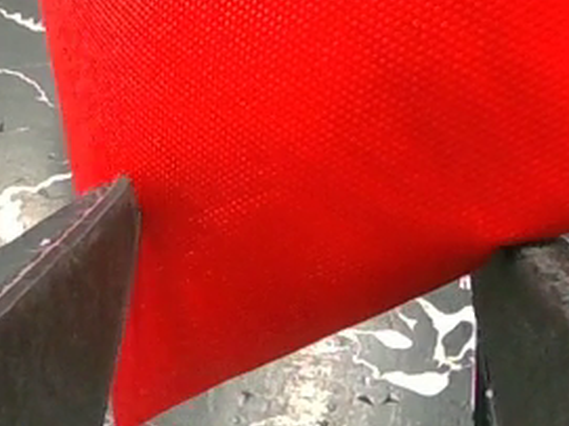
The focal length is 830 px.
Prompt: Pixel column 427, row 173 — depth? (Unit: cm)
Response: About 12.0 cm from the camera.

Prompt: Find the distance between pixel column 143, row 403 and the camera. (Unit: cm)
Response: Close to 18.4 cm.

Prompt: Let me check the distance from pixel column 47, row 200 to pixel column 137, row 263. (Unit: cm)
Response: roughly 17.2 cm

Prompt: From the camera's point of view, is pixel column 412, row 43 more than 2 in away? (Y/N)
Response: Y

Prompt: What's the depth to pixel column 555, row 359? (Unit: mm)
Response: Approximately 100 mm.

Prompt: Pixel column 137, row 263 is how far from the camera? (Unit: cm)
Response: Close to 16.3 cm.

